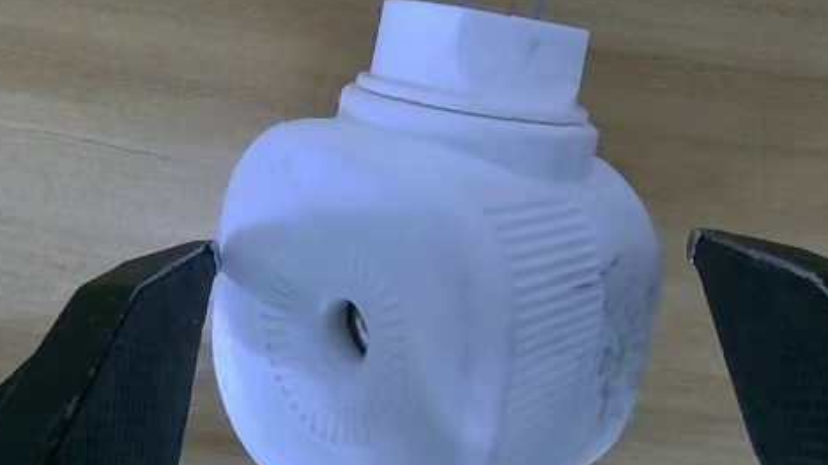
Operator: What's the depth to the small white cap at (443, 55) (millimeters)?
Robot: 83 mm, roughly.
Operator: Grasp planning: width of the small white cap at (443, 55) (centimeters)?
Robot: 1.2 cm
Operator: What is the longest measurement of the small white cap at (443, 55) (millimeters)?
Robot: Around 27 mm, longest side.
